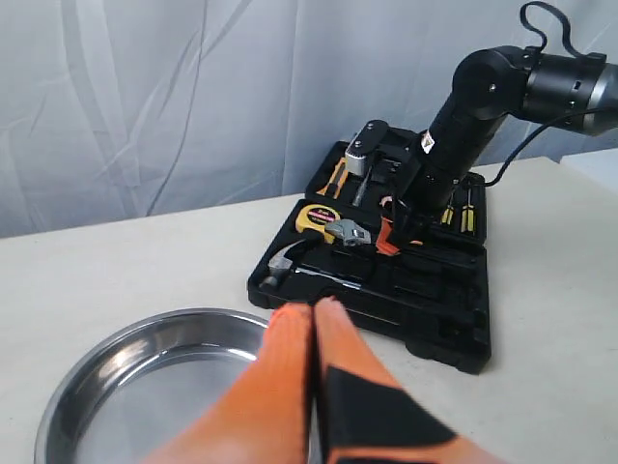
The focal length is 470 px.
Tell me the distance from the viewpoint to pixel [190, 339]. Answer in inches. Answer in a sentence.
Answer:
Pixel [190, 339] lies at roughly 19.0 inches from the camera.
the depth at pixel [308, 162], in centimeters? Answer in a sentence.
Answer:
Pixel [308, 162] has a depth from the camera of 90.2 centimeters.
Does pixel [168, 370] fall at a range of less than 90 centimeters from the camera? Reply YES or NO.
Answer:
YES.
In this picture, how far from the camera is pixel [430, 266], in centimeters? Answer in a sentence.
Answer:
Pixel [430, 266] is at a depth of 61.5 centimeters.
